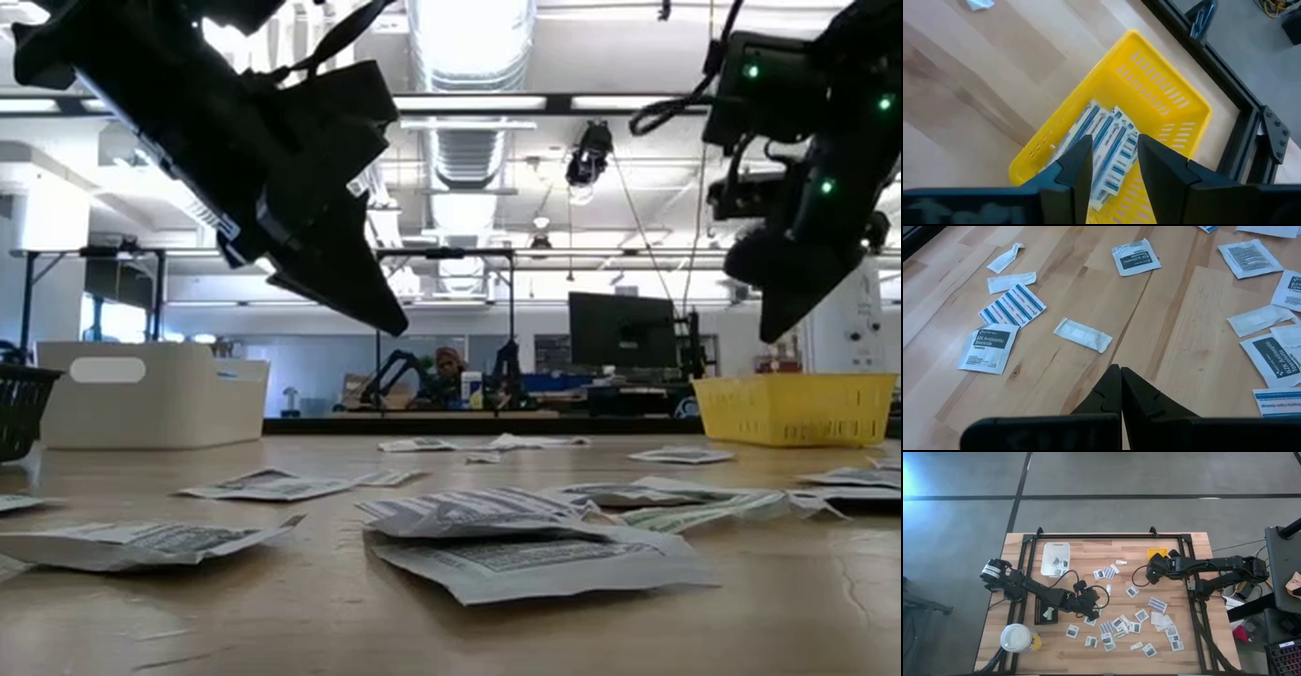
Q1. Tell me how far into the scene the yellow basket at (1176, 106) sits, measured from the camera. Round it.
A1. 21 cm

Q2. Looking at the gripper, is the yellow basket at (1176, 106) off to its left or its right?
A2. Right

